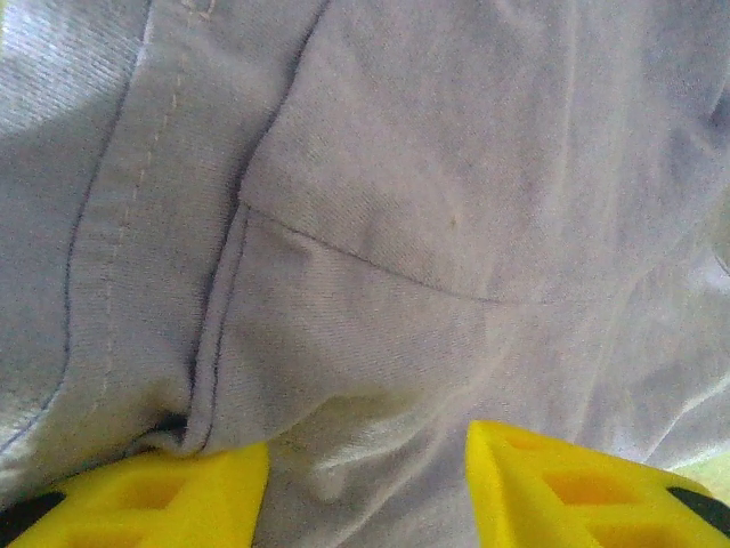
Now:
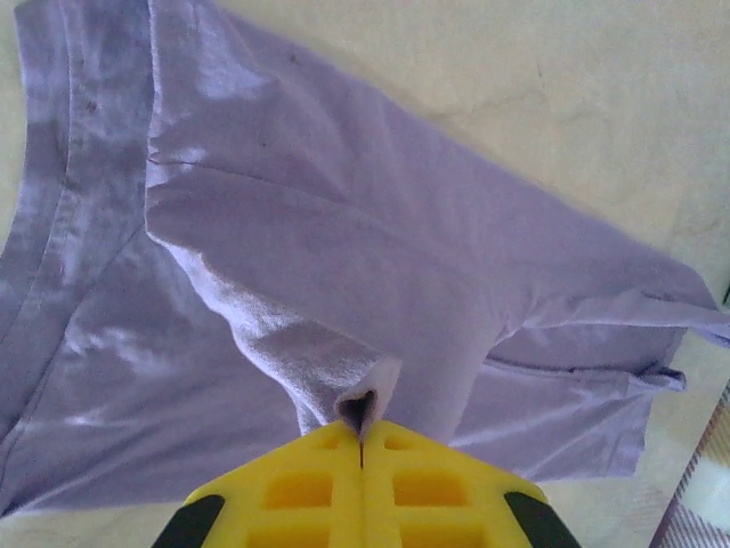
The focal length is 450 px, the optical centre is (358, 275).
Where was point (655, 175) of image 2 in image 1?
out of view
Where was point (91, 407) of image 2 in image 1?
out of view
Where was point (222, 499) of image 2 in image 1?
on the gripper
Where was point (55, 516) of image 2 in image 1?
out of view
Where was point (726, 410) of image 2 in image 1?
out of view
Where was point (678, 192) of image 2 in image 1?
out of view
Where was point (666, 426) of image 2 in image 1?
out of view
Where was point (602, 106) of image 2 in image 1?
out of view
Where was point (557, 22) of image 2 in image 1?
out of view
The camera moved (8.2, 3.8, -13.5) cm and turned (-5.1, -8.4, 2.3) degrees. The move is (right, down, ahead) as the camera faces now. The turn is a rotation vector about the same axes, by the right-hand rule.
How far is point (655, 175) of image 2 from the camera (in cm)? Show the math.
In image 1: out of view, so can't triangulate
Depth by eye ≈ 41.8 cm
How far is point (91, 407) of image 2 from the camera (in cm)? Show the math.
In image 1: out of view, so can't triangulate
Depth by eye ≈ 22.9 cm
